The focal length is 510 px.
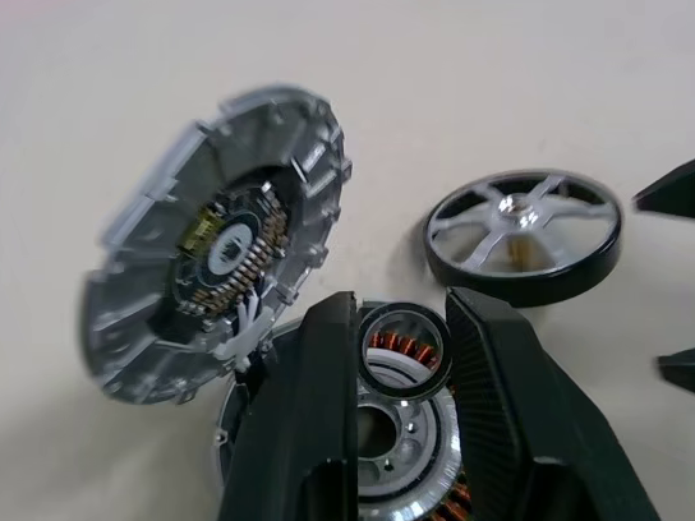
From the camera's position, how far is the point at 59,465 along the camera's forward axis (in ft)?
0.58

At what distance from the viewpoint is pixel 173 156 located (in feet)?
0.34

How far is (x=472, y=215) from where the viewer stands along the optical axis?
23.0 cm

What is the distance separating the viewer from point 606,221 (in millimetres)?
208

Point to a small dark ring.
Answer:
(404,350)

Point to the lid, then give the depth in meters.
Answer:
(212, 263), 0.138 meters

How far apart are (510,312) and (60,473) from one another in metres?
0.17

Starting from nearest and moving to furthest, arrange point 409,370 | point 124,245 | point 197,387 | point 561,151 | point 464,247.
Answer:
point 124,245, point 197,387, point 409,370, point 464,247, point 561,151

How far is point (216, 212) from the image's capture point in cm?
12.8

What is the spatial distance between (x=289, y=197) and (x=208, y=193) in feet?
0.12

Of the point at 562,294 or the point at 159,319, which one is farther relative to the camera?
the point at 562,294

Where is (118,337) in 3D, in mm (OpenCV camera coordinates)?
(-51, 17, 113)

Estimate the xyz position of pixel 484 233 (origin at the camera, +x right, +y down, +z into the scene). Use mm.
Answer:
(61, -12, 222)

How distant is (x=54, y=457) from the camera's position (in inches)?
7.09

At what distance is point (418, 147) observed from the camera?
0.994 feet

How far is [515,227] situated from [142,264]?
156 mm

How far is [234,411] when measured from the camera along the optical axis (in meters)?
0.16

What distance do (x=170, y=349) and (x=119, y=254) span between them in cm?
4.1

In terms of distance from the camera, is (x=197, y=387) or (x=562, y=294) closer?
(x=197, y=387)
